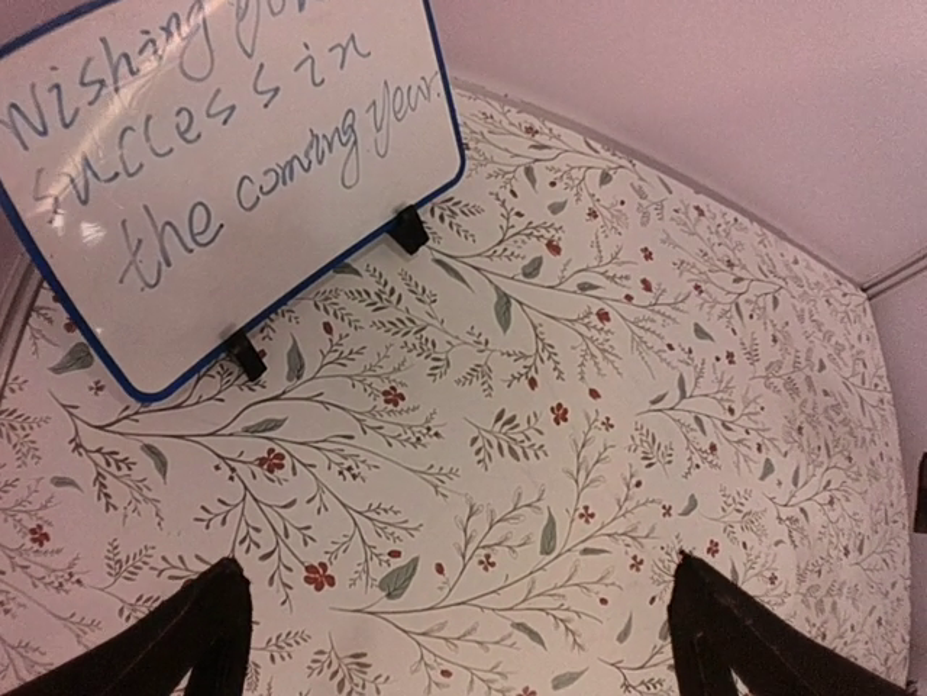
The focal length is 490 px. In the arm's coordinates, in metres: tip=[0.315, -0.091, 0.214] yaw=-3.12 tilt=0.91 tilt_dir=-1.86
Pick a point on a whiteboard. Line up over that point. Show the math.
Whiteboard: pixel (204, 151)
Spot straight below the gripper: (333, 555)
Error right in the image ≈ -0.104 m
Error up in the image ≈ 0.194 m
Image right, in the arm's axes = (cos(yaw), sin(yaw)) = (cos(-3.12), sin(-3.12)) = (-1.000, -0.022)
Image up, in the arm's axes = (-sin(yaw), cos(yaw)) = (0.022, -1.000)
Move = error right × image right + error up × image up = -0.104 × (-1.000, -0.022) + 0.194 × (0.022, -1.000) = (0.108, -0.192) m
Goal = tip + move = (0.315, -0.091) + (0.108, -0.192) = (0.423, -0.283) m
Length of the move = √(0.108² + (-0.192)²) = 0.220 m
Already lined up (within 0.02 m)? 0.220 ≥ 0.02, so no
